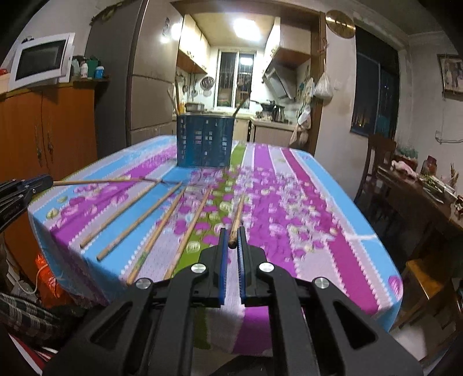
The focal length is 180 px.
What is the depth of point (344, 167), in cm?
158.9
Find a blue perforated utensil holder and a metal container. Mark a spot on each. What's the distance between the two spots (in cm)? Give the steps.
Blue perforated utensil holder: pixel (205, 137), depth ~ 43.3 cm
Metal container: pixel (190, 107), depth ~ 292.3 cm
Offset across the image ~ 155.3 cm
Depth offset = 292.3 - 43.3 = 249.0 cm
Total distance = sqrt(offset across the image**2 + depth offset**2) = sqrt(155.3**2 + 249.0**2) = 293.5 cm
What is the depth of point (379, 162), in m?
1.455
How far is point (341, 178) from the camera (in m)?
1.645
